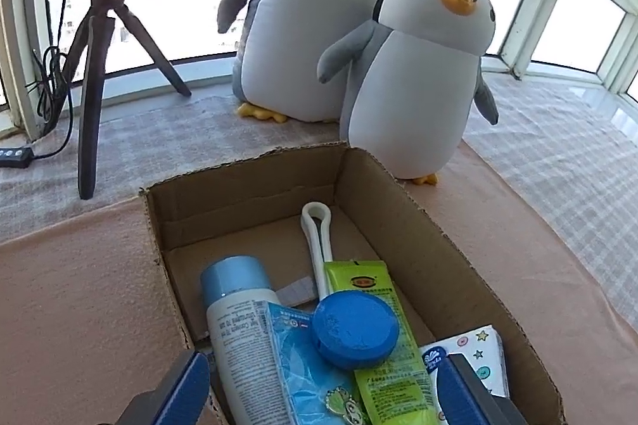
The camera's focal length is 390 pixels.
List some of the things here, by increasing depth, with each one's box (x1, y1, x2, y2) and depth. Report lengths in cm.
1. blue round lid: [311, 290, 400, 370], 21.2 cm
2. blue round lid: [200, 255, 271, 308], 23.0 cm
3. white plastic handle: [300, 202, 333, 300], 30.5 cm

